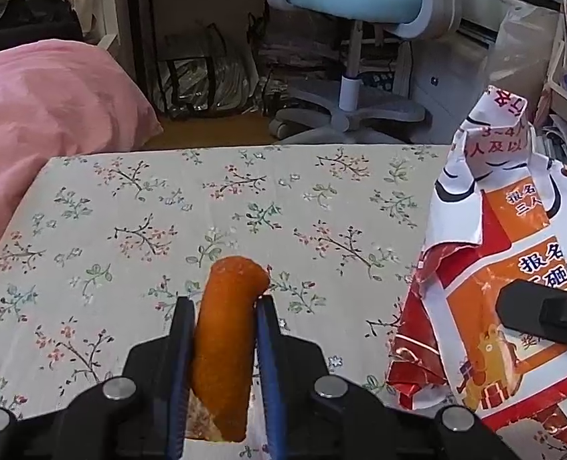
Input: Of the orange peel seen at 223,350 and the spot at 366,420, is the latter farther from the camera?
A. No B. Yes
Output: A.
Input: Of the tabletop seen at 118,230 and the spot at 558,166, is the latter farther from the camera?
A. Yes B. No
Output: B.
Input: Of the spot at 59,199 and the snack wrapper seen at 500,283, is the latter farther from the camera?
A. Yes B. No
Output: B.
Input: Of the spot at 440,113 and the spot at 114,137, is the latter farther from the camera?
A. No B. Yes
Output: A.
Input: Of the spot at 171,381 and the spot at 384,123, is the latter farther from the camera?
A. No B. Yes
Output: B.
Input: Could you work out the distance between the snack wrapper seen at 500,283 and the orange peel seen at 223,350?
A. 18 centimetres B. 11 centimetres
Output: B.
